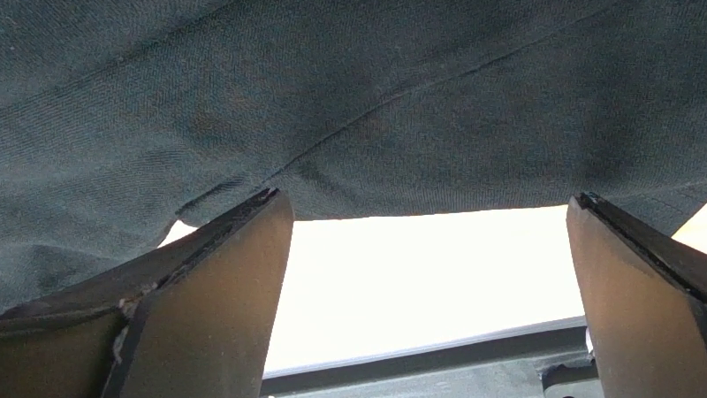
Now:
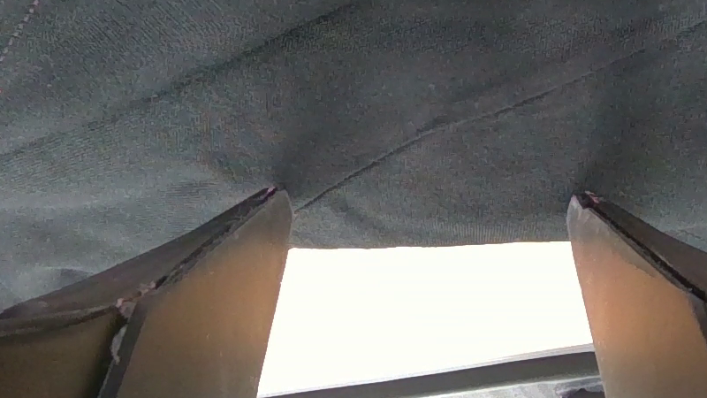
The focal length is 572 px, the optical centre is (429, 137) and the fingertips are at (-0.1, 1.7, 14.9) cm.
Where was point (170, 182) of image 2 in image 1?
[139, 151]
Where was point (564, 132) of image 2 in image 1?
[531, 94]
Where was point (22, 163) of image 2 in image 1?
out of view
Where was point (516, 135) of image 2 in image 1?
[484, 98]
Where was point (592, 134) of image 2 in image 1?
[559, 96]
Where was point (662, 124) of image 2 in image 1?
[627, 84]
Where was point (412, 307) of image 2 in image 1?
[390, 283]
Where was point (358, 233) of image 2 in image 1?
[330, 202]
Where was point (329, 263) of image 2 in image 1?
[306, 238]
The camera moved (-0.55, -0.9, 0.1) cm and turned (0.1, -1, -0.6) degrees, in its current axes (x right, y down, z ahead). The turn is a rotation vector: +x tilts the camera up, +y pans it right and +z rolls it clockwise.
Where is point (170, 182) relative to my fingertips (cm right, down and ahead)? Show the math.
Match in image 1: (139, 151)
Lens distortion: small
Corrected for the turn = (139, 151) rotated by (-0.1, 1, 0.6) degrees = (151, 149)
Parallax in y = 149 - 182 = -33 px
Pixels from centre = 149 - 137 = 12 px
Depth = (focal length · move down - pixels from centre · move ahead) / parallax = (572 · (-0.9) - 12 · 0.1) / (-33) = (-514.8 - 1.2) / (-33) = -516 / (-33) = 15.6 cm
Right of the camera = (x - centre x) · depth / focal length = (170 - 429) · 15.6 / 572 = -7.1 cm
Down from the camera = (y - centre y) · depth / focal length = (182 - 137) · 15.6 / 572 = 1.2 cm
From the fingertips = (right, down, depth) - fingertips = (-7.1, 1.2, 15.6) - (-0.1, 1.7, 14.9) = (-7.0, -0.5, 0.7) cm
Between the fingers? no
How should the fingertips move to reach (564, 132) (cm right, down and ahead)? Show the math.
Match in image 1: (531, 94)
Lens distortion: small
Corrected for the turn = (531, 94) rotated by (-0.1, 1, 0.6) degrees = (542, 96)
Parallax in y = 96 - 132 = -36 px
Pixels from centre = 96 - 137 = -41 px
Depth = (focal length · move down - pixels from centre · move ahead) / parallax = (572 · (-0.9) - (-41) · 0.1) / (-36) = (-514.8 - (-4.1)) / (-36) = -510.7 / (-36) = 14.2 cm
Right of the camera = (x - centre x) · depth / focal length = (564 - 429) · 14.2 / 572 = 3.4 cm
Down from the camera = (y - centre y) · depth / focal length = (132 - 137) · 14.2 / 572 = -0.1 cm
From the fingertips = (right, down, depth) - fingertips = (3.4, -0.1, 14.2) - (-0.1, 1.7, 14.9) = (3.5, -1.8, -0.7) cm
Between the fingers? maybe
